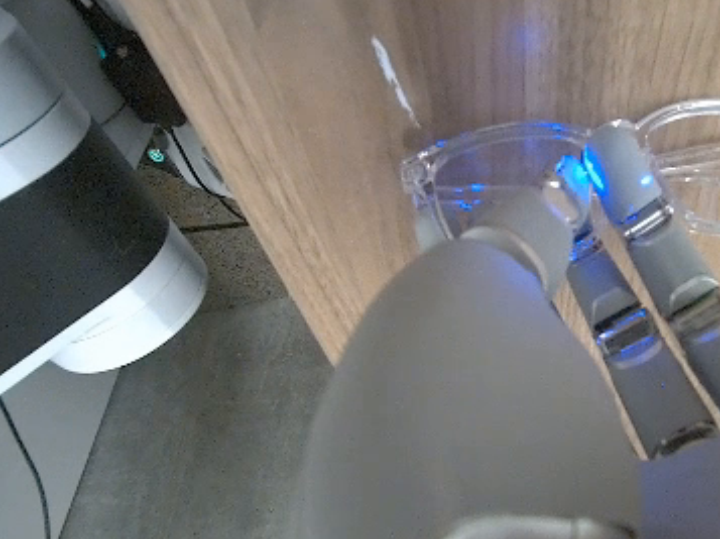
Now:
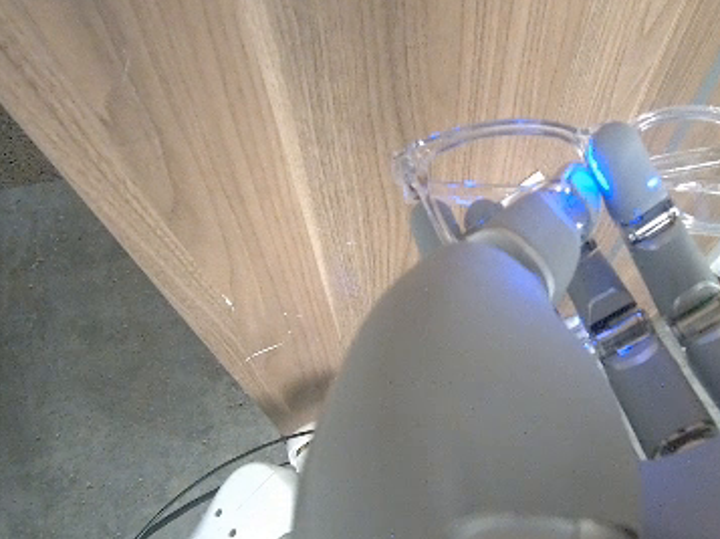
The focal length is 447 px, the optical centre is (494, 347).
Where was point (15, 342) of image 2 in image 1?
[260, 421]
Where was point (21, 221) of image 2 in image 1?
[283, 323]
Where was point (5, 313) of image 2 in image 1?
[258, 397]
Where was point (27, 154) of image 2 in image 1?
hidden
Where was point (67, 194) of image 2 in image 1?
hidden
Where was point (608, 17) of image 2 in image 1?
out of view
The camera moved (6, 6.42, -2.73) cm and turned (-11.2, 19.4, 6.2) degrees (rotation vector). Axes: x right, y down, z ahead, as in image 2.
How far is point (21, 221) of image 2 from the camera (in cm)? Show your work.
In image 1: (283, 323)
Lens distortion: small, but non-square pixels can throw off triangulation
Depth by eye ≈ 101.7 cm
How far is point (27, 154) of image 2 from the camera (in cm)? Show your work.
In image 1: hidden, so can't triangulate
Depth by eye ≈ 101.2 cm
